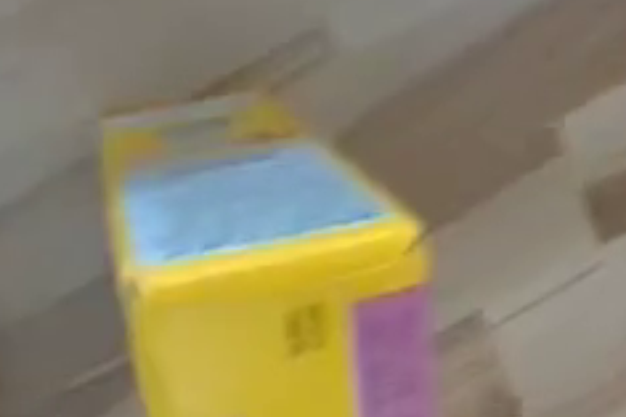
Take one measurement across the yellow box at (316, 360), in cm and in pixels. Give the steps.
Real span ≈ 4.0 cm
Opposite edges: (143, 395), (427, 338)
Span in the image = sqrt((427 - 143)^2 + (395 - 338)^2) = 290 px
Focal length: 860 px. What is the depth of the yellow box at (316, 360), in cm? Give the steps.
Depth = focal length * real span / span in the image = 860 * 4.0 / 290 = 11.9 cm
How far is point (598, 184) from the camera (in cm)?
25.2
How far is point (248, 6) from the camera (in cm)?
21.8
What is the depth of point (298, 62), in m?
0.225
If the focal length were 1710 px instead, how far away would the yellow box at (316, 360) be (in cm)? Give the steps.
Depth = focal length * real span / span in the image = 1710 * 4.0 / 290 = 23.6 cm
